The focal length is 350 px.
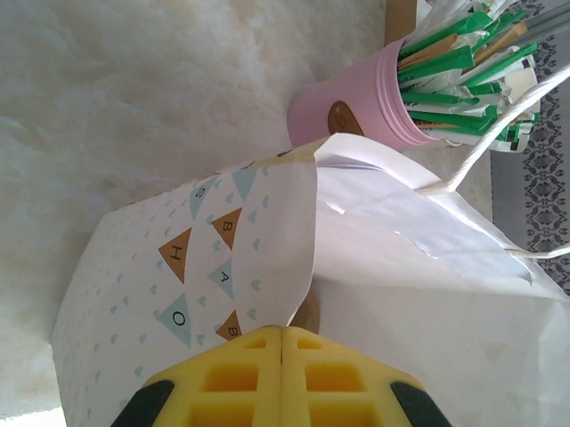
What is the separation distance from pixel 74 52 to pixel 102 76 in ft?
0.091

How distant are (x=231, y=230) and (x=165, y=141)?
0.243 meters

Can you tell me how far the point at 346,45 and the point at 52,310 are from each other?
0.482 m

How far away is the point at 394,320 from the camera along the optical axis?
267mm

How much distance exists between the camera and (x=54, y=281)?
27.4cm

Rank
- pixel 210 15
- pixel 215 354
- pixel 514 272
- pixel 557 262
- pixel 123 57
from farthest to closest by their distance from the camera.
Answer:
pixel 557 262 > pixel 210 15 > pixel 123 57 > pixel 514 272 > pixel 215 354

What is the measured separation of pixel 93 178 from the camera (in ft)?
0.971

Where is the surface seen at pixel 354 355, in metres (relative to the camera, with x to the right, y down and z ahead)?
(0.016, 0.029, 0.073)

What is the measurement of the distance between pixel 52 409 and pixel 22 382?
0.031m

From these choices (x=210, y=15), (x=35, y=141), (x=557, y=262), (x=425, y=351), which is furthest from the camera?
(x=557, y=262)

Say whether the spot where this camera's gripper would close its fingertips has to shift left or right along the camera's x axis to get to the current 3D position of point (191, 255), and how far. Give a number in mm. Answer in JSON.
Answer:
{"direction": "left", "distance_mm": 35}

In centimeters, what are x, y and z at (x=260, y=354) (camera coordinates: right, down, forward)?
(-0.4, 2.9, 7.3)

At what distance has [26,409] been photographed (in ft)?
0.839

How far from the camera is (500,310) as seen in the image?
0.217 m

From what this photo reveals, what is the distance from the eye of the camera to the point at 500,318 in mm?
216

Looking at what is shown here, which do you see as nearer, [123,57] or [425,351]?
[425,351]

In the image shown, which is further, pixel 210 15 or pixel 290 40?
pixel 290 40

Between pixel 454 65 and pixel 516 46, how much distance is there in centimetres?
13.1

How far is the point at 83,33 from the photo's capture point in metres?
0.301

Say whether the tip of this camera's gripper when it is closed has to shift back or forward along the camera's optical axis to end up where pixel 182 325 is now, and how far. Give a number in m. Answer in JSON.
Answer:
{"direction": "forward", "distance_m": 0.037}

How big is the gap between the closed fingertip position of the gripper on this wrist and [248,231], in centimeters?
3.9

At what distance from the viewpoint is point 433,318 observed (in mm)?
245

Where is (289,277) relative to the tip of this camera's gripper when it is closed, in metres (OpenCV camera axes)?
(0.002, -0.017, 0.007)

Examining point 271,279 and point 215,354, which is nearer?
point 215,354

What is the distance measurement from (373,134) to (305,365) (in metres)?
0.307

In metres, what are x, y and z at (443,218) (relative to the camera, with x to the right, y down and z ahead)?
(0.069, 0.001, 0.146)

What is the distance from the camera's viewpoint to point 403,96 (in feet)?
0.996
